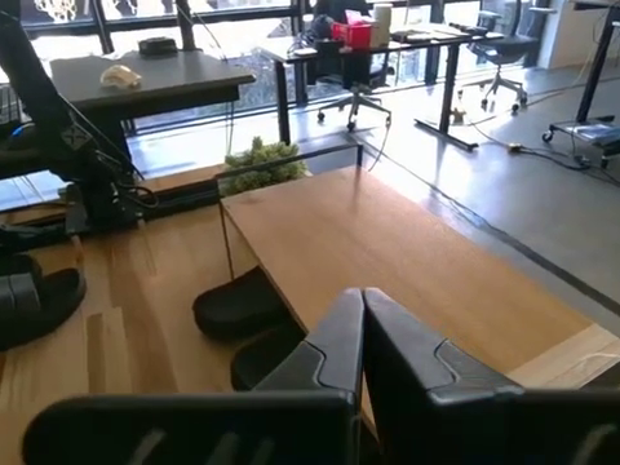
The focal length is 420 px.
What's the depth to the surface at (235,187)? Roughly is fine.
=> approximately 65cm
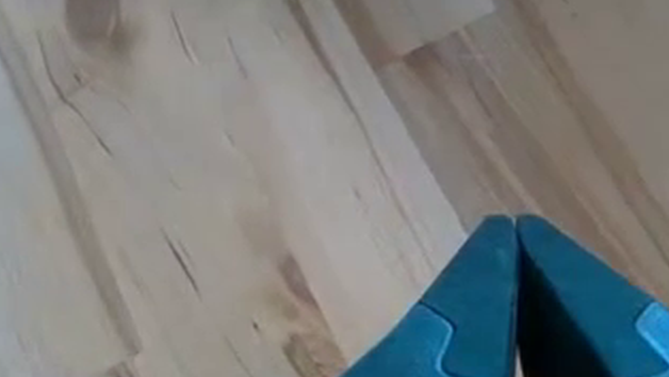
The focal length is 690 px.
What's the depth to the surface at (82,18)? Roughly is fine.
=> approximately 22cm
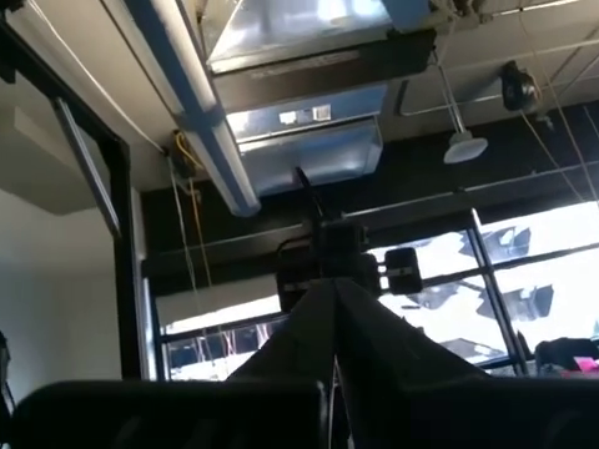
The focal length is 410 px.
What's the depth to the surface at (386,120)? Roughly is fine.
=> approximately 378cm
